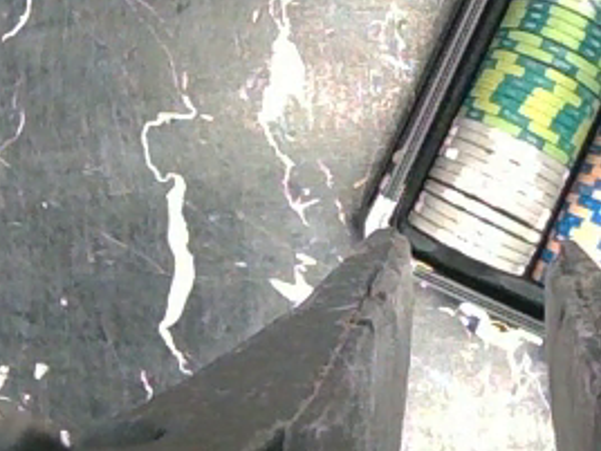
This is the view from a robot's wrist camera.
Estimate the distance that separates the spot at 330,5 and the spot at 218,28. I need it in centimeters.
3.7 cm

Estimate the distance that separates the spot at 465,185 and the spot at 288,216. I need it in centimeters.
6.9 cm

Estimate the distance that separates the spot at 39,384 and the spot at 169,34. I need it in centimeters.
11.7 cm

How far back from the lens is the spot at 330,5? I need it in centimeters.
32.3 cm

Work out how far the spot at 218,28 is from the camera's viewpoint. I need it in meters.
0.322 m

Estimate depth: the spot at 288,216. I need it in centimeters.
32.7 cm

